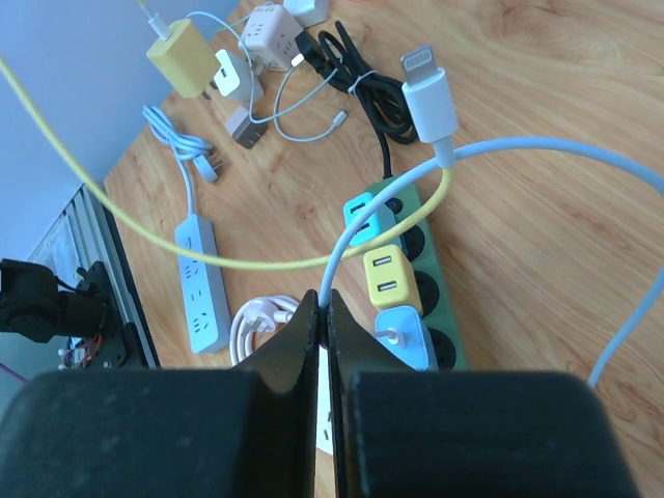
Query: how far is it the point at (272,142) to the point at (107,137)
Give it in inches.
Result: 16.3 in
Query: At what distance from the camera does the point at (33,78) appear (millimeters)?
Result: 620 mm
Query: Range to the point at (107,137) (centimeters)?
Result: 73.6 cm
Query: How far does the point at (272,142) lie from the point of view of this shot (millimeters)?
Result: 506 mm
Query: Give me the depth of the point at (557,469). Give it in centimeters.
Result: 2.9 cm
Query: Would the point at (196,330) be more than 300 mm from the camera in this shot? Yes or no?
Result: Yes
